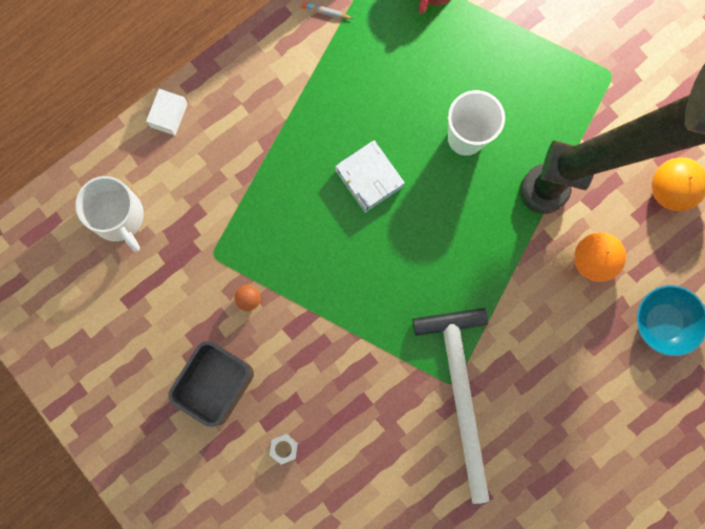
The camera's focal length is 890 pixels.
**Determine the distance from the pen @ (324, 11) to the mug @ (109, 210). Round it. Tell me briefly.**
0.5 m or so.

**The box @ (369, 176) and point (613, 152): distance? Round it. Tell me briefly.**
Around 0.5 m.

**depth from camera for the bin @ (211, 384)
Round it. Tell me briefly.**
Roughly 1.3 m from the viewpoint.

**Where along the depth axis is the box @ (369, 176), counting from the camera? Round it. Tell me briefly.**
Somewhere near 1.4 m.

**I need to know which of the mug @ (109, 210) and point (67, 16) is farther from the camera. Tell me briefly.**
Farther: point (67, 16)

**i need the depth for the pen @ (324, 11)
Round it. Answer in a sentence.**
It's roughly 1.4 m from the lens.

